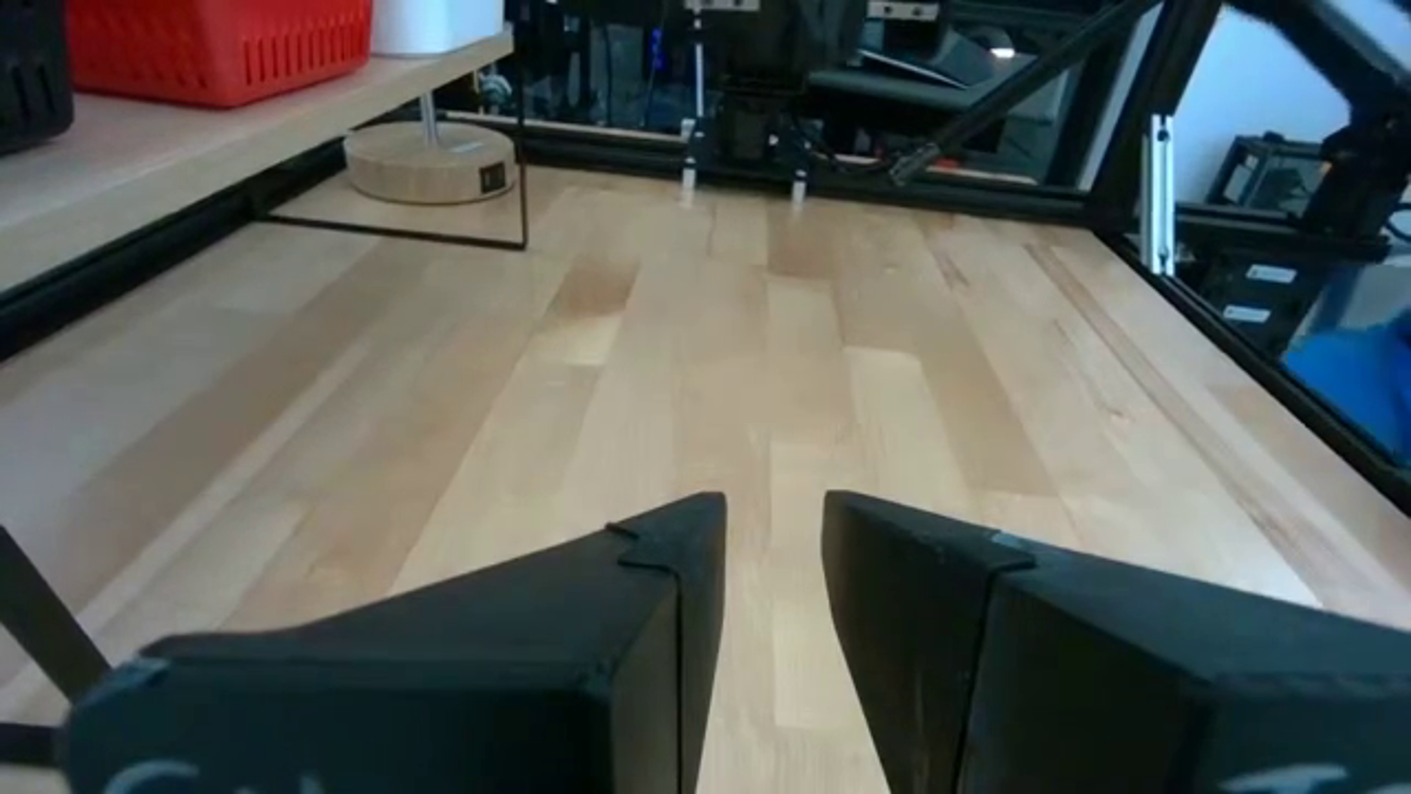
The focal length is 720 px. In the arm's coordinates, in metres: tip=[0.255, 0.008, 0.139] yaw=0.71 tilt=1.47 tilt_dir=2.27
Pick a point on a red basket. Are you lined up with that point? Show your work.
Red basket: pixel (217, 54)
Going straight down, the gripper lands: below the image
Offset right in the image ≈ -0.180 m
Offset up in the image ≈ 0.171 m
Image right, in the arm's axes = (cos(yaw), sin(yaw)) = (cos(0.71), sin(0.71)) = (0.758, 0.652)
Image up, in the arm's axes = (-sin(yaw), cos(yaw)) = (-0.652, 0.758)
Move = offset right * image right + offset up * image up = -0.180 * (0.758, 0.652) + 0.171 * (-0.652, 0.758) = (-0.248, 0.012) m
Target = tip + move = (0.255, 0.008) + (-0.248, 0.012) = (0.007, 0.020) m
Distance to move = sqrt((-0.248)^2 + 0.012^2) = 0.248 m
Lined up (within 0.02 m)? 0.248 >= 0.02, so no
